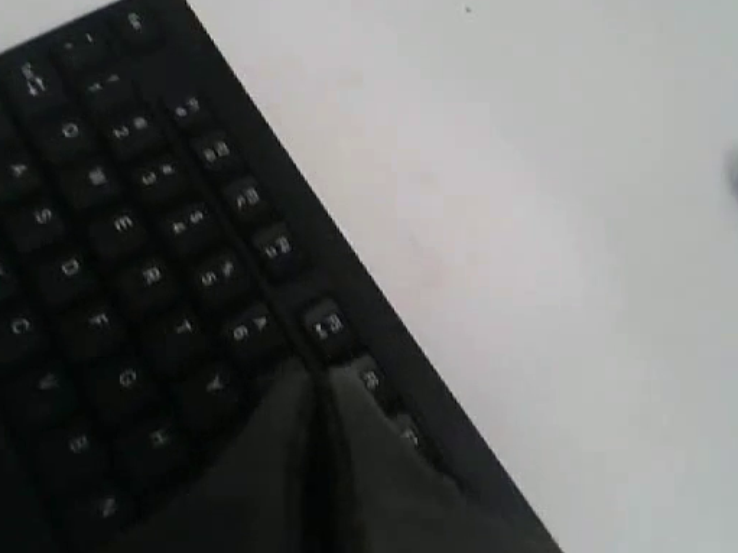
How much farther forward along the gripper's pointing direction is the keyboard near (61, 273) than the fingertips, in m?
Around 0.090 m forward.

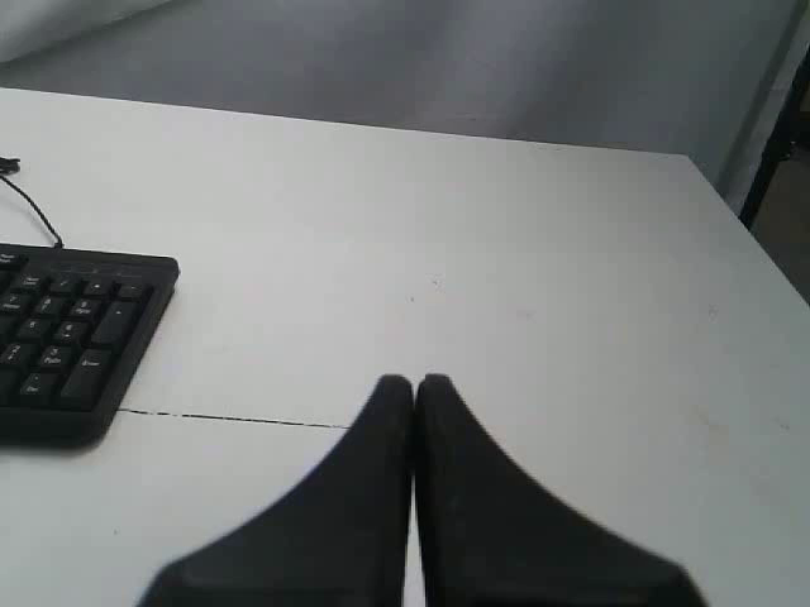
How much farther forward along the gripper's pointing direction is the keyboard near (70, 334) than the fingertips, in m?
Around 0.208 m forward.

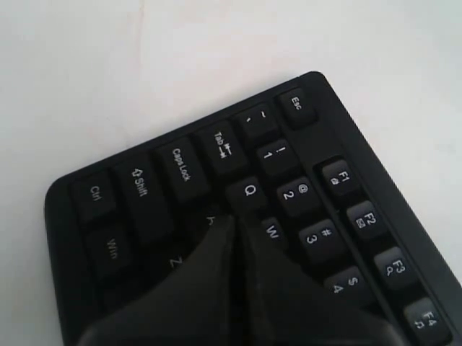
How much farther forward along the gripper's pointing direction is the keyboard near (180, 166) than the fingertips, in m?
Around 0.041 m forward.

